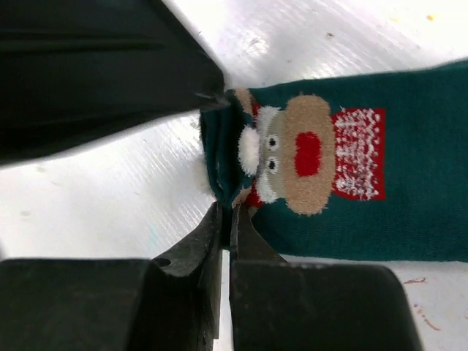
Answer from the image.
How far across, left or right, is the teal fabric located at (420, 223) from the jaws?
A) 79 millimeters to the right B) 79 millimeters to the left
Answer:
A
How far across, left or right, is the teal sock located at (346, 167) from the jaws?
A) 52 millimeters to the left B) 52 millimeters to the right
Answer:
B
